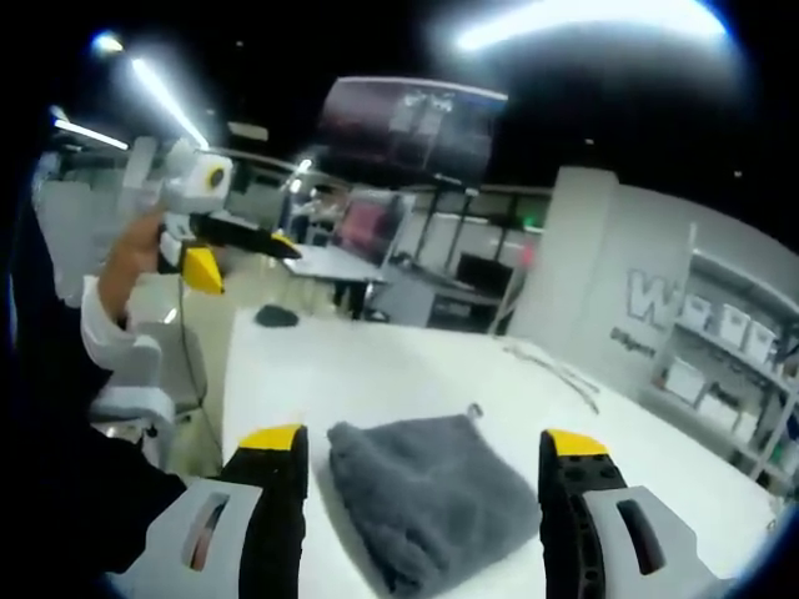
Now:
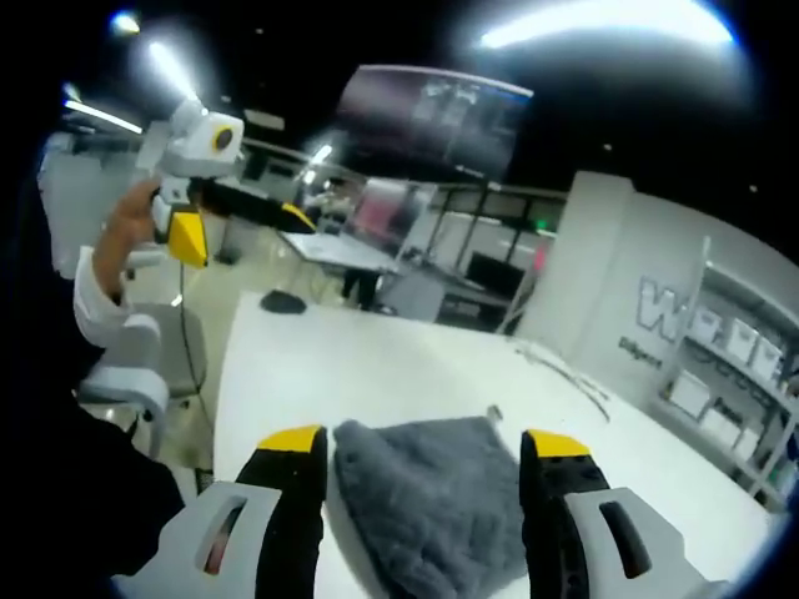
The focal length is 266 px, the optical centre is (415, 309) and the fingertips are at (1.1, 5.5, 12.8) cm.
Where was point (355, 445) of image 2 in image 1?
[346, 443]
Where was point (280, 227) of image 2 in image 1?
[271, 254]
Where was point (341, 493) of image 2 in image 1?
[335, 486]
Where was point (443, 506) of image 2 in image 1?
[426, 493]
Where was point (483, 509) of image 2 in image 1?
[463, 495]
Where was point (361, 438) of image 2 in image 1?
[352, 437]
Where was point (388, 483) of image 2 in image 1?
[376, 476]
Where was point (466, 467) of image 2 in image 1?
[447, 459]
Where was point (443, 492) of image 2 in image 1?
[426, 481]
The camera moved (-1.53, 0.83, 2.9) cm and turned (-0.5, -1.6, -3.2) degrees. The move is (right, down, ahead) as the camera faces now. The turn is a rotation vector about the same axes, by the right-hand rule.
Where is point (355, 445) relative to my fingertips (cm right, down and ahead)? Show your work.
Match in image 1: (346, 443)
Lens distortion: too large to triangulate
Depth ≈ 18.8 cm
Right of the camera ≈ -4.8 cm
Down from the camera ≈ 10.9 cm
Offset = (right, down, depth) - fingertips = (-4.8, 10.9, 18.8) - (1.1, 5.5, 12.8) = (-5.9, 5.4, 6.0) cm
Between the fingers? no
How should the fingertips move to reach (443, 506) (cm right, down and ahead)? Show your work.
Match in image 1: (426, 493)
Lens distortion: too large to triangulate
Depth ≈ 16.0 cm
Right of the camera ≈ 2.1 cm
Down from the camera ≈ 15.0 cm
Offset = (right, down, depth) - fingertips = (2.1, 15.0, 16.0) - (1.1, 5.5, 12.8) = (1.0, 9.5, 3.2) cm
Between the fingers? no
